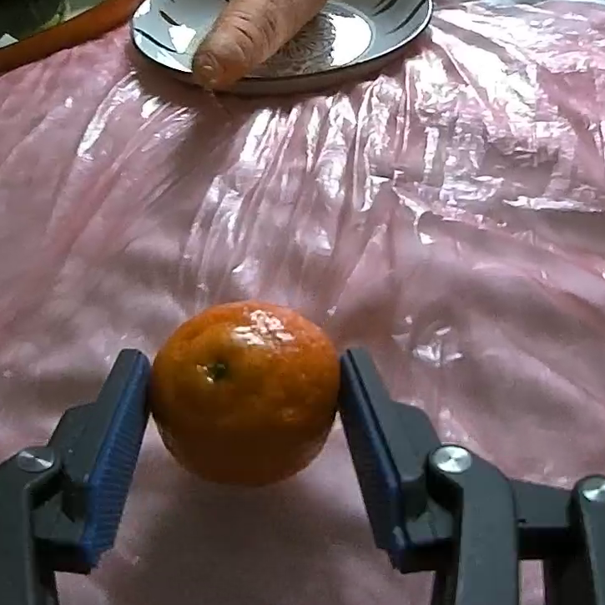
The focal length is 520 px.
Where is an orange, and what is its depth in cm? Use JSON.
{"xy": [247, 392], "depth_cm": 9.9}
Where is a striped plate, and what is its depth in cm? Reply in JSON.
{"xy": [383, 2], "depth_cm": 31.8}
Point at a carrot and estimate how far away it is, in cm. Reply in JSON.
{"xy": [266, 15], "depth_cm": 25.6}
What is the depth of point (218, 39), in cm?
23.5
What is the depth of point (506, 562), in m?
0.05
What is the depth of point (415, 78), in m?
0.23
